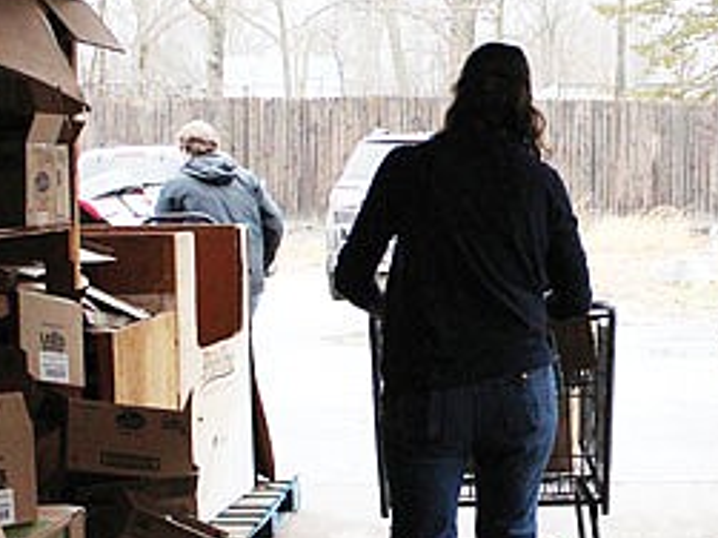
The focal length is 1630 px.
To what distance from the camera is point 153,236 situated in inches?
233

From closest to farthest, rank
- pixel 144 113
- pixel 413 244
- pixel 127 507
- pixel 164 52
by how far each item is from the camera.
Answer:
pixel 413 244 < pixel 127 507 < pixel 144 113 < pixel 164 52

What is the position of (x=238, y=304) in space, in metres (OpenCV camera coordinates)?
(-0.46, 0.14, 6.50)

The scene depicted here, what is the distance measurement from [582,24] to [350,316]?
13.2m

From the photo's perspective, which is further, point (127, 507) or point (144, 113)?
point (144, 113)

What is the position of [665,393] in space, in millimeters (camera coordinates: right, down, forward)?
(1820, 745, 9630)

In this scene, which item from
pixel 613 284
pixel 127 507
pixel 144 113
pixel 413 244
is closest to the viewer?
pixel 413 244

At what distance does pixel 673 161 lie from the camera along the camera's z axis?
17268 mm

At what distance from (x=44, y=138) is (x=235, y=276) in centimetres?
179

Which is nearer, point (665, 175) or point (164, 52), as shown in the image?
point (665, 175)

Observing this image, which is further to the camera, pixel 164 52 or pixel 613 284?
pixel 164 52

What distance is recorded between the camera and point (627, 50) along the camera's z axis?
74.8ft

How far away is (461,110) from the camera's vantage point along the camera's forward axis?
3849 mm

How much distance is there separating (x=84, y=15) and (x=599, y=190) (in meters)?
13.6

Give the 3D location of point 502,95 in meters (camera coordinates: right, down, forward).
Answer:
(0.33, -0.41, 3.82)

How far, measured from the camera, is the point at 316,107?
727 inches

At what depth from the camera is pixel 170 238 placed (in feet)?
19.3

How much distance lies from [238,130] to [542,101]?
3422 mm

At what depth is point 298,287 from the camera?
15281 mm

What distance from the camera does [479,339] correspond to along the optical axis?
12.3 ft

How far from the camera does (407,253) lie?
3814 millimetres

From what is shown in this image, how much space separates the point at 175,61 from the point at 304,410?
18.7 metres

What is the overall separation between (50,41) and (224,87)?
20497mm
